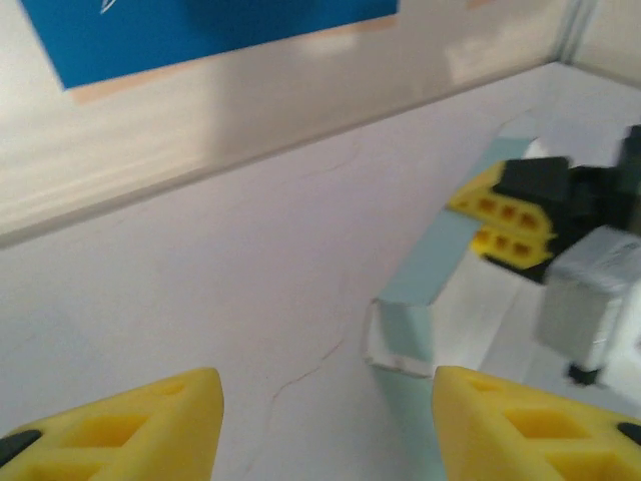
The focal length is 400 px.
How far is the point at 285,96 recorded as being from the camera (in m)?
0.52

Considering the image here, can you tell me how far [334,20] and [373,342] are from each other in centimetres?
43.9

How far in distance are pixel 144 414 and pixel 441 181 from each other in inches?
17.25

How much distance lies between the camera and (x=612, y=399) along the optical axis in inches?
10.57

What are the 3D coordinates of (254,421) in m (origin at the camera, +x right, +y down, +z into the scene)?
(-0.046, 0.125, 0.271)

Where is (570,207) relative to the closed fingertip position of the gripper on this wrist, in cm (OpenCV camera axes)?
(11.7, -5.0, 9.2)

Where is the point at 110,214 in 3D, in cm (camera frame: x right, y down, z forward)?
(-24.0, -2.8, 44.6)

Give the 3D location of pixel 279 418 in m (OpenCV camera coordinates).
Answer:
(-0.028, 0.123, 0.271)

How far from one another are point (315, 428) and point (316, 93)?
42.4cm

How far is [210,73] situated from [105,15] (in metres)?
0.11

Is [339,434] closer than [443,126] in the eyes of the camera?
Yes

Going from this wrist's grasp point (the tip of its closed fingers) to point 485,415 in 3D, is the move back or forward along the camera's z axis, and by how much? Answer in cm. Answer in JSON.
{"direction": "back", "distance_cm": 2.7}

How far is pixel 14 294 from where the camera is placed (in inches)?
14.45

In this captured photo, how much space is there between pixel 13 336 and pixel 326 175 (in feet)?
1.14

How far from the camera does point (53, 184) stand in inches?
17.00

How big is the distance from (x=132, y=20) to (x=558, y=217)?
1.354ft

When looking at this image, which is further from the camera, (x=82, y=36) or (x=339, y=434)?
(x=82, y=36)

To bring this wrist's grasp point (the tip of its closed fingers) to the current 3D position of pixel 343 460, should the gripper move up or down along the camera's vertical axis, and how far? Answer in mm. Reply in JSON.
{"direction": "down", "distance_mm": 106}

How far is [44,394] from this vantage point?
0.29 m

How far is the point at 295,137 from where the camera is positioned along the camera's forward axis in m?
0.56

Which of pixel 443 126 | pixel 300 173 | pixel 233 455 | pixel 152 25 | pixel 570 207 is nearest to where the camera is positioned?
pixel 570 207

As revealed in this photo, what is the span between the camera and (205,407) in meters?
0.08

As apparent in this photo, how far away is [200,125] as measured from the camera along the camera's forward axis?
0.48 m

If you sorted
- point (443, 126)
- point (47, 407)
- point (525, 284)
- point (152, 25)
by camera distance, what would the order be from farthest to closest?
point (443, 126) → point (152, 25) → point (525, 284) → point (47, 407)

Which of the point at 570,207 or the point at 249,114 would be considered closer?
the point at 570,207

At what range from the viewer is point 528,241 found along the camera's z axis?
0.21m

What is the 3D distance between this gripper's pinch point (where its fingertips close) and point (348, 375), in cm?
20.9
